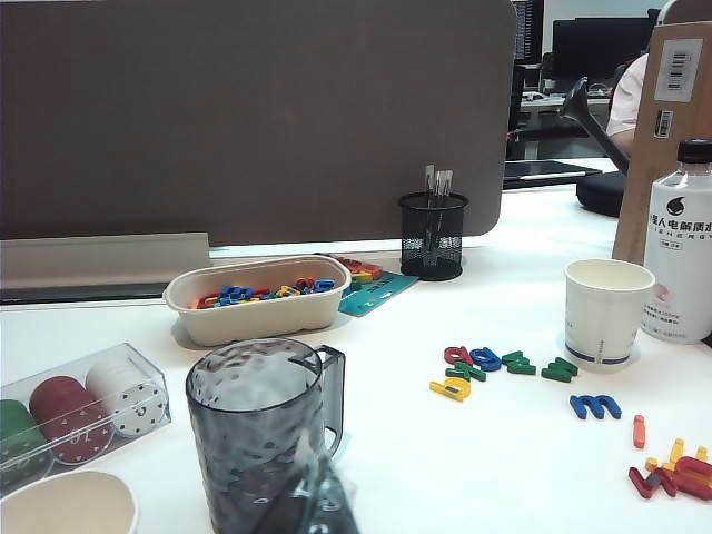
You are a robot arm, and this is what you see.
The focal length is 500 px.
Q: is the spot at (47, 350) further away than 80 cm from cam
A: No
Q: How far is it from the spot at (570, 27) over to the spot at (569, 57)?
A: 21.6 cm
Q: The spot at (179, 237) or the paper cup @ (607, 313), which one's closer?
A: The paper cup @ (607, 313)
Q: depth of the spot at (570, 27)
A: 391.4 cm
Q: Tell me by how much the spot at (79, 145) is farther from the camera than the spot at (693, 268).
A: 20.9 cm
